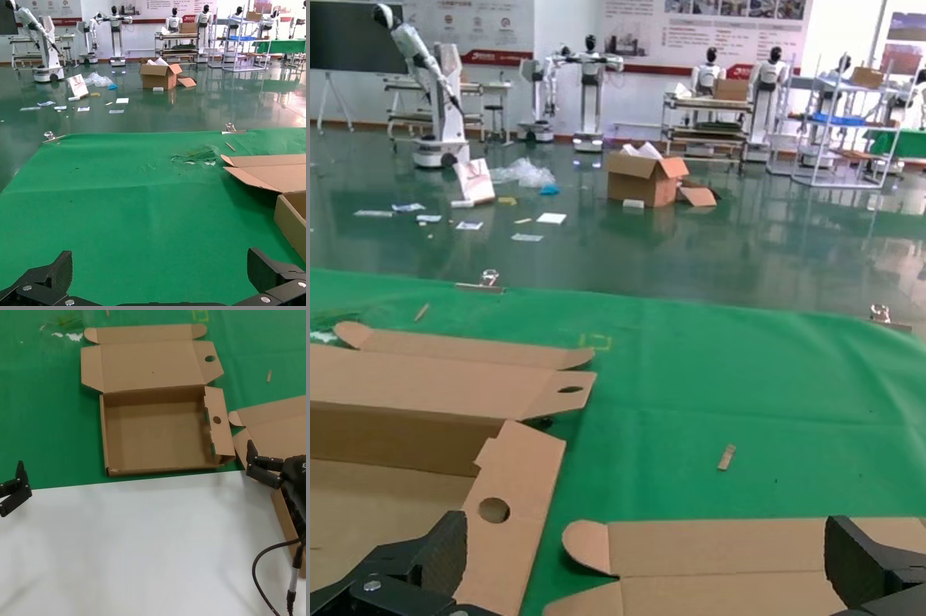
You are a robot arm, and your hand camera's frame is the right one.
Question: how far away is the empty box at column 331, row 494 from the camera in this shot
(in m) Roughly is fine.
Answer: Approx. 0.37 metres.

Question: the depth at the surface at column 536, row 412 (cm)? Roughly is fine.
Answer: Approx. 42 centimetres.

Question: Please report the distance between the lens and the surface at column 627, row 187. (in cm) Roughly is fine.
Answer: Approx. 387 centimetres.

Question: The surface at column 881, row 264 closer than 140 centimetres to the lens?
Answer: No.

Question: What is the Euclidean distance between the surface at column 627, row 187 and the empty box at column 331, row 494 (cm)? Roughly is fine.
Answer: Approx. 367 centimetres.

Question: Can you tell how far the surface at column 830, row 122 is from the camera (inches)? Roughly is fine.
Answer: Approx. 173 inches.

